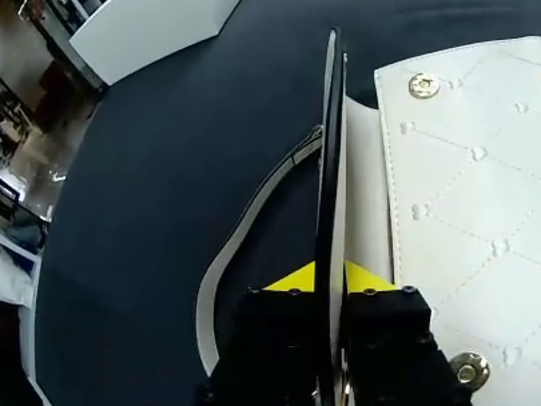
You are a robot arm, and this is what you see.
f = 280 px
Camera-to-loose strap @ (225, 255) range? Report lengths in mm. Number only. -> 203
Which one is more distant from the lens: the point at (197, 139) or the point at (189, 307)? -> point at (197, 139)
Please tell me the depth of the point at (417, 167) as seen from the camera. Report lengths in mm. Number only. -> 135
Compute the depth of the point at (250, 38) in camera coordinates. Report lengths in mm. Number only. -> 327
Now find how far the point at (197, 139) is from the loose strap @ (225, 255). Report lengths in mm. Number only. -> 130
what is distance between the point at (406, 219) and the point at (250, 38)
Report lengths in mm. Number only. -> 315
